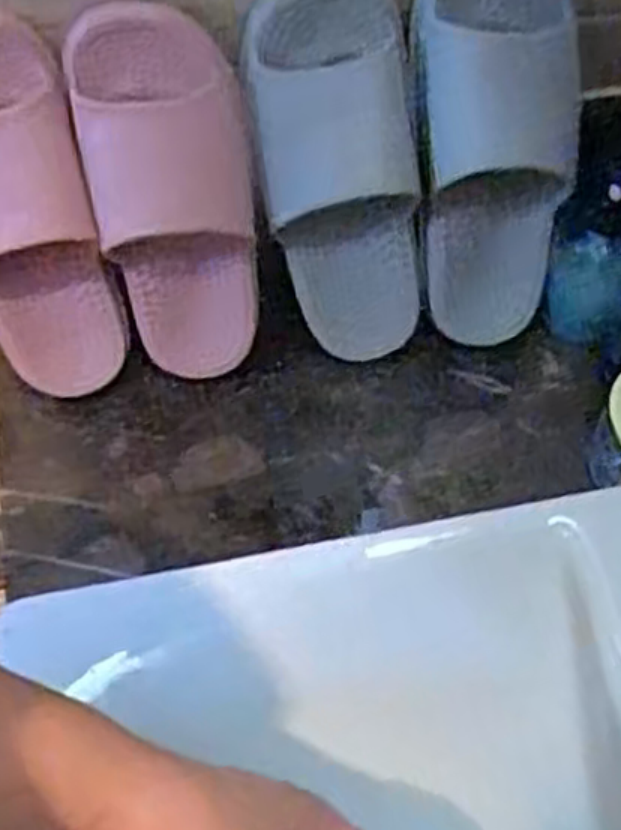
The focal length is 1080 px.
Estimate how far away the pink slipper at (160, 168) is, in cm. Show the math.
Edges: (136, 1), (208, 378)
True span parallel to the image plane: about 25.7 cm
Span in the image = sqrt((208 - 136)^2 + (378 - 1)^2) = 384 px
Distance from the camera = focal length * true span / span in the image = 1080 * 25.7 / 384 = 72.3 cm
